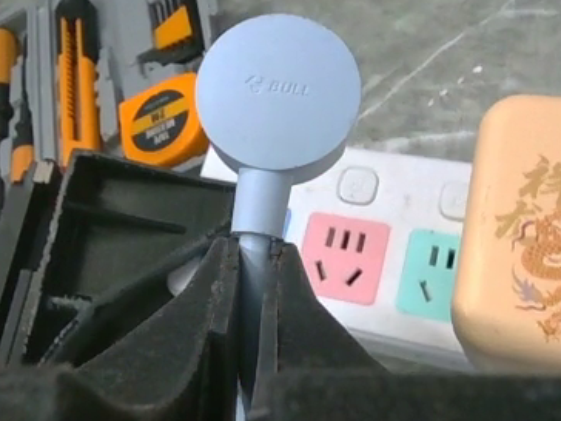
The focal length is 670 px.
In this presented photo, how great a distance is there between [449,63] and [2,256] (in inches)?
9.40

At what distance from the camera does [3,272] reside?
0.848ft

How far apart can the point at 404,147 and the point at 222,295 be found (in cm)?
25.3

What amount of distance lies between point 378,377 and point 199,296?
77 mm

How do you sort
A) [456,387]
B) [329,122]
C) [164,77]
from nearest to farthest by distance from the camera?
[456,387]
[329,122]
[164,77]

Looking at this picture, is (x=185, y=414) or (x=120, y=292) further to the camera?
(x=120, y=292)

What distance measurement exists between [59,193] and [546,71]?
239 mm

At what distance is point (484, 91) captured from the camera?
33.9 centimetres

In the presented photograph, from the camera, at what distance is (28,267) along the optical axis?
26.6 centimetres

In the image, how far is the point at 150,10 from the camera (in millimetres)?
442

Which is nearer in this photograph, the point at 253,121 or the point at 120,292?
the point at 253,121

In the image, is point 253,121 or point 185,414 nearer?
point 185,414

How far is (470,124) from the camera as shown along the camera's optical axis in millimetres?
336

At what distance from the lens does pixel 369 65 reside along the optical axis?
37.3 centimetres

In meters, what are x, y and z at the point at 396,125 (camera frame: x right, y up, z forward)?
(0.062, 0.045, 0.353)

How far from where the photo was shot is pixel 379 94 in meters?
0.364

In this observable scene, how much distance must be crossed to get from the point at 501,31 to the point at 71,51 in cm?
28.2

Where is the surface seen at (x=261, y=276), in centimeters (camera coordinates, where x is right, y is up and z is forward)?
(-0.4, -1.2, 12.5)

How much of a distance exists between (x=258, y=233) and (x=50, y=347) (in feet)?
0.503

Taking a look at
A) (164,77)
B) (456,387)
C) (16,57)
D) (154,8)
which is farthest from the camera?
(16,57)

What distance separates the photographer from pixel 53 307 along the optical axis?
25.9cm

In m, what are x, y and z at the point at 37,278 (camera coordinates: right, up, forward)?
(-0.093, -0.026, 0.257)

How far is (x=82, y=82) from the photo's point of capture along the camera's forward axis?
435 millimetres
